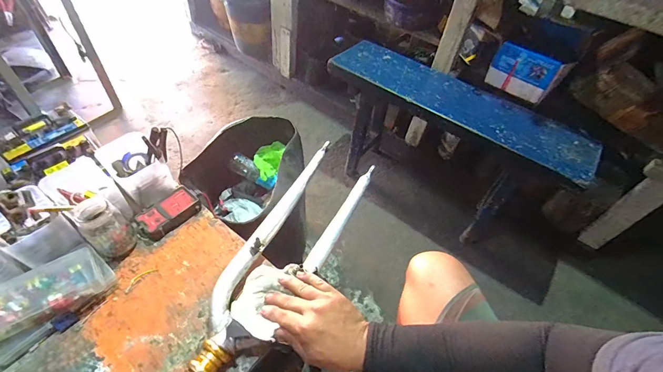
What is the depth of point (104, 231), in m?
0.517
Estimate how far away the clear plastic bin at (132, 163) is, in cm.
64.1
